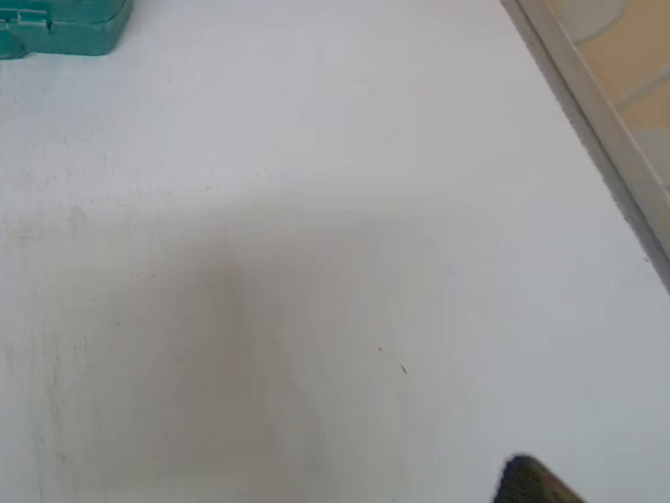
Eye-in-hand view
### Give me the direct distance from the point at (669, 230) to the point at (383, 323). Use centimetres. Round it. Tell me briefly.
Looks like 17 centimeters.

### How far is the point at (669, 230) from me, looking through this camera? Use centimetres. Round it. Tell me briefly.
34 centimeters, roughly.

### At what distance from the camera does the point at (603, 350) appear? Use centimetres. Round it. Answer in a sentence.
It's about 28 centimeters away.

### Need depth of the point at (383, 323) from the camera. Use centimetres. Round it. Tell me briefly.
Close to 25 centimeters.

